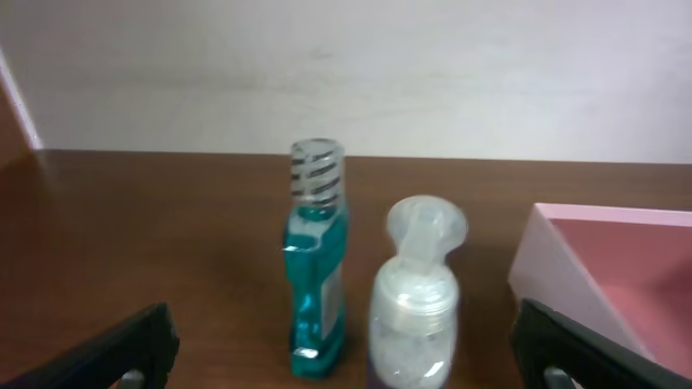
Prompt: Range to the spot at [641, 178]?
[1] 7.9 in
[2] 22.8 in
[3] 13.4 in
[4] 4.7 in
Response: 2

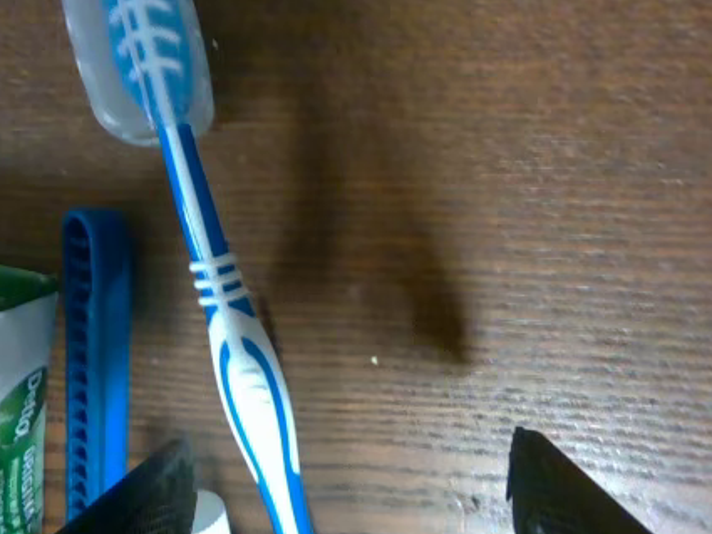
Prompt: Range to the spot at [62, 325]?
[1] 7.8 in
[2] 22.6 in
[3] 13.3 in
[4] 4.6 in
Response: 4

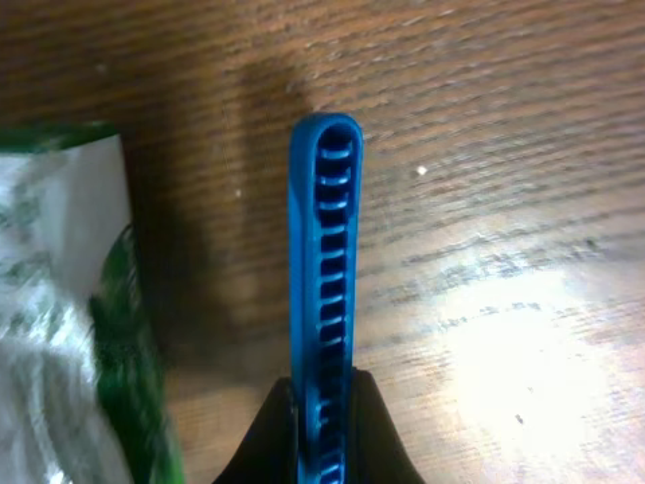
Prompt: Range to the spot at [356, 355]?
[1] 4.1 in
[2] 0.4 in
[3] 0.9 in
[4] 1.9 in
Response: 1

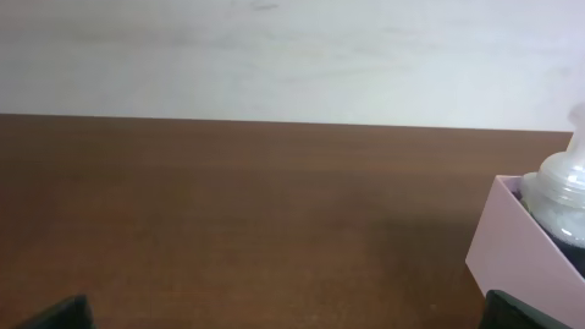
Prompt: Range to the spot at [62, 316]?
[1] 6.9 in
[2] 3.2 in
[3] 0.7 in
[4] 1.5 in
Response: 2

